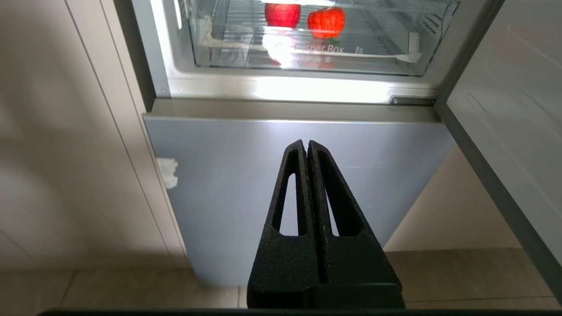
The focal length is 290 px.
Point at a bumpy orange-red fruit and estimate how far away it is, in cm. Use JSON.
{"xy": [326, 21], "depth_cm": 57.2}
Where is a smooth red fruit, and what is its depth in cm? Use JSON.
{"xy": [282, 14], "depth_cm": 56.8}
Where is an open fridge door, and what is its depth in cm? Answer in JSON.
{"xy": [505, 131], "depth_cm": 41.0}
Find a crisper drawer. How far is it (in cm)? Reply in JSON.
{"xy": [316, 55], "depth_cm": 55.6}
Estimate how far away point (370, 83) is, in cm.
55.3
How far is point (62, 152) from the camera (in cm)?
64.6
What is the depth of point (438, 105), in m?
0.546
